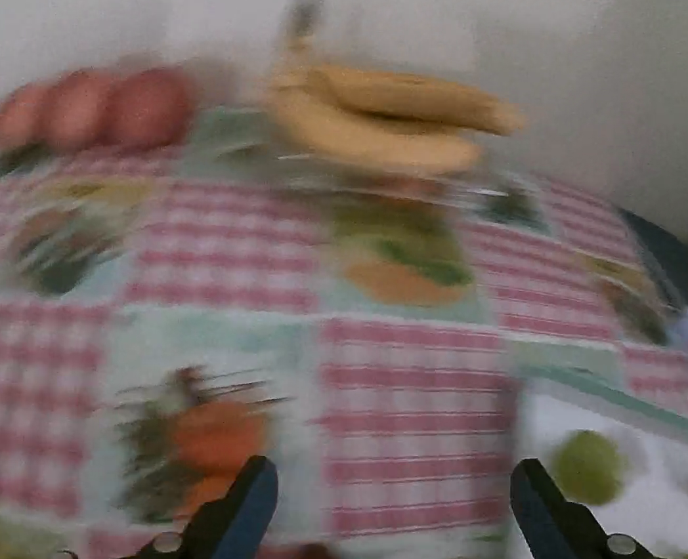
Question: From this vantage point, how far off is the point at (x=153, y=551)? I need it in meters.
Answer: Depth: 0.064 meters.

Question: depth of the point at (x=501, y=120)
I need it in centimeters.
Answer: The depth is 29.1 centimeters.

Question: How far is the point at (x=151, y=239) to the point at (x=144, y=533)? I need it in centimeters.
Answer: Roughly 18.0 centimeters.

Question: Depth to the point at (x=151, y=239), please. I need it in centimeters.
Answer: The point at (x=151, y=239) sits about 25.0 centimeters away.

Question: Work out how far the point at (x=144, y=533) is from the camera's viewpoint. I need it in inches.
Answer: About 5.7 inches from the camera.

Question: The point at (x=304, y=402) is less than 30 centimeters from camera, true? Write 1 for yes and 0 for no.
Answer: 1

